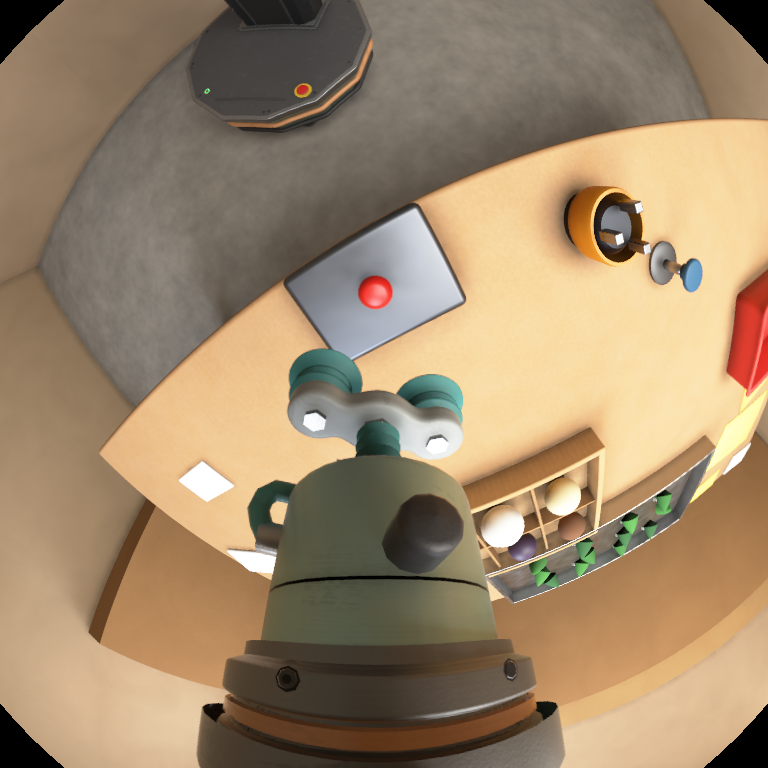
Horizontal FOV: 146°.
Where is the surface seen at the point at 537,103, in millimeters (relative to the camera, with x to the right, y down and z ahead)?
(568, -1038, 660)

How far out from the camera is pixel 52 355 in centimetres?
90.4

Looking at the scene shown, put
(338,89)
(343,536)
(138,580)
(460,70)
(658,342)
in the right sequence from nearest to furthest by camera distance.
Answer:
(343,536), (658,342), (338,89), (460,70), (138,580)

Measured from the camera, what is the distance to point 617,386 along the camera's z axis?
15.68 inches

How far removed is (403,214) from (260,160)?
0.955m

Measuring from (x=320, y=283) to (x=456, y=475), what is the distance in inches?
14.96

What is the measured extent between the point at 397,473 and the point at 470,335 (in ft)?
1.039

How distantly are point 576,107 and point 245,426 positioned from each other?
151.1 cm

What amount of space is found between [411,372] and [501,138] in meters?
1.016

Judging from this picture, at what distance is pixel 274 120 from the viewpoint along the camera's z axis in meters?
0.570

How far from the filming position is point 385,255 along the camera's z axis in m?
0.271

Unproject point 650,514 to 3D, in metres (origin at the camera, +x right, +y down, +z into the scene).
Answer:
(0.933, 0.457, 0.688)

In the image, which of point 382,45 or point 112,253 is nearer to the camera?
point 382,45

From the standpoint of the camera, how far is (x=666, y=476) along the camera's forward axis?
20.43 inches

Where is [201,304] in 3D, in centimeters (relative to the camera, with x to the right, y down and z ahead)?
(-77.3, -33.7, 108.5)

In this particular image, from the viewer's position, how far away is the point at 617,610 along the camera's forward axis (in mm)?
1008

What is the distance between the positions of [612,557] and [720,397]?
0.706 metres

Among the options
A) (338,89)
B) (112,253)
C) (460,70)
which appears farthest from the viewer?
(112,253)

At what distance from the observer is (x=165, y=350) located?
1.191m

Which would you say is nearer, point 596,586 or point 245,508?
point 245,508

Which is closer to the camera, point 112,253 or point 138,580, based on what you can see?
point 138,580

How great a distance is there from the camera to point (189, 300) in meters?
1.070

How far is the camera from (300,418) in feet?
0.358
